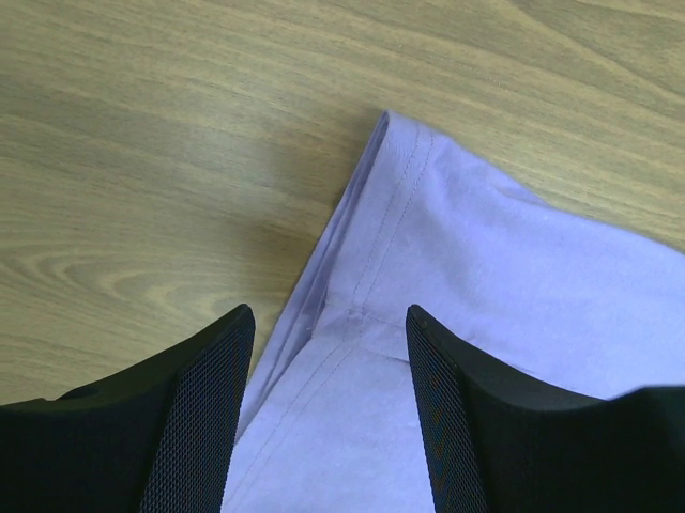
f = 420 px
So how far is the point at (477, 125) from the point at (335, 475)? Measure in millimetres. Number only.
191
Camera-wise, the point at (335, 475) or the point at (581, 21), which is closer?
point at (581, 21)
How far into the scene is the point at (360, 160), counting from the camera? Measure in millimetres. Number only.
186
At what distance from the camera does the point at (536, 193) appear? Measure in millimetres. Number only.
199
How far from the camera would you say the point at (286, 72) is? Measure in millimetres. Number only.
176
